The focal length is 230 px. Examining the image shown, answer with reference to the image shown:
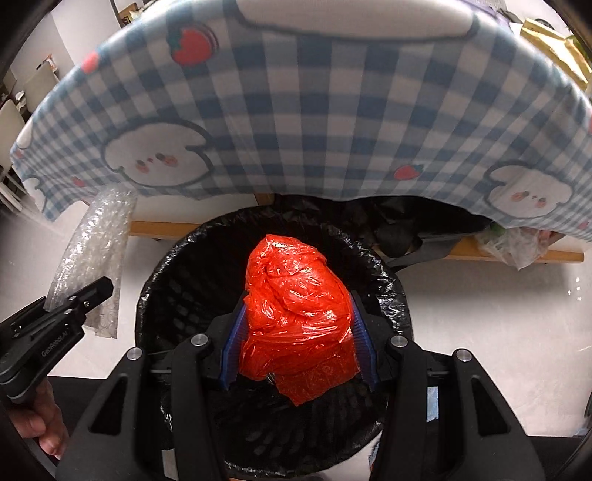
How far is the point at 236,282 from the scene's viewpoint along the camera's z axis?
0.314m

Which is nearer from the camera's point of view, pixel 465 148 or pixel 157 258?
pixel 465 148

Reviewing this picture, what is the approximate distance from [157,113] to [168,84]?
27 millimetres

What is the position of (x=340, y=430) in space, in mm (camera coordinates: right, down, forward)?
(39, 191, 168)

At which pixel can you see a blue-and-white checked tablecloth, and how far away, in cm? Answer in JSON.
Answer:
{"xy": [296, 110], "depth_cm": 10.8}

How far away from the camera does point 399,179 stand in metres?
0.158

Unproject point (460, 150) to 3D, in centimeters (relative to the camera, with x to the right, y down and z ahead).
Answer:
(10.6, -6.0, 11.6)

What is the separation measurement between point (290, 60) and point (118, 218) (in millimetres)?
190

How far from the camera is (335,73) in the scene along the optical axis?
0.275 ft

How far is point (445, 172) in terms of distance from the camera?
14.4 centimetres

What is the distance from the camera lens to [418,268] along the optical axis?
1.480ft

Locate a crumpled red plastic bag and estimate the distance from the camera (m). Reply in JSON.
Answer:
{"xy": [296, 306], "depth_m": 0.096}

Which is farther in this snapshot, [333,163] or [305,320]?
[333,163]

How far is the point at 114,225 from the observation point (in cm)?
15.3

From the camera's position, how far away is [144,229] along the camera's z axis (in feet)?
1.152

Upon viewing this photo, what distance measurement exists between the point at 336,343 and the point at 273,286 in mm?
38

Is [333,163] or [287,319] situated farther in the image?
[333,163]

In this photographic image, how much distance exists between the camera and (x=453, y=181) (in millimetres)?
154

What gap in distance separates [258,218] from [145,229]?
274 mm

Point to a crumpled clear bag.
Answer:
(514, 244)
